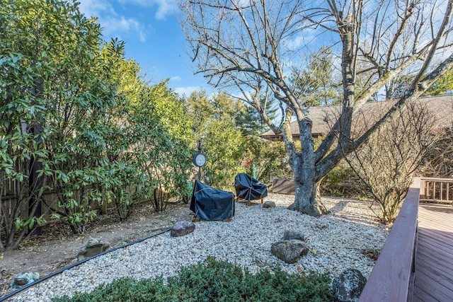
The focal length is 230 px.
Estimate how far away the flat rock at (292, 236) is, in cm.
387.9
